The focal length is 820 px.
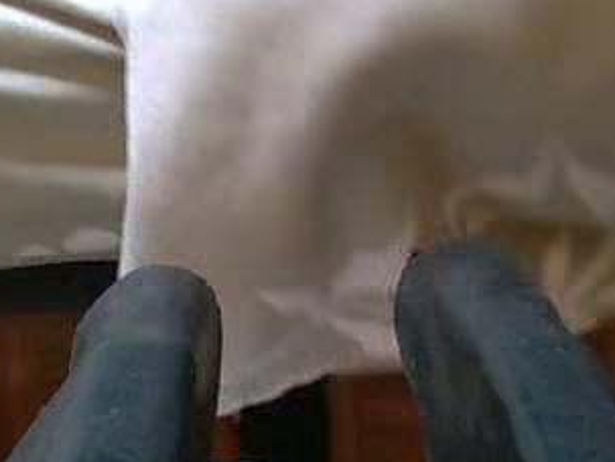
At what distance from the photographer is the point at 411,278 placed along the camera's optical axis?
0.101 m

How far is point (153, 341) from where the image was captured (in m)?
0.075

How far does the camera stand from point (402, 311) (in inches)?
4.16

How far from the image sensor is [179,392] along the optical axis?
0.069 m

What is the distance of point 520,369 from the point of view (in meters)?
0.069

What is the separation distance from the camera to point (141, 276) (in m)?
0.092

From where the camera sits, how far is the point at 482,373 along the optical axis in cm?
7.2

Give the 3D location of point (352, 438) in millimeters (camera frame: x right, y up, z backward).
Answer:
(38, -174, -675)

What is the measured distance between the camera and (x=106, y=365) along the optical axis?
2.78 inches

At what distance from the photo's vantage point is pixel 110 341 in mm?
75
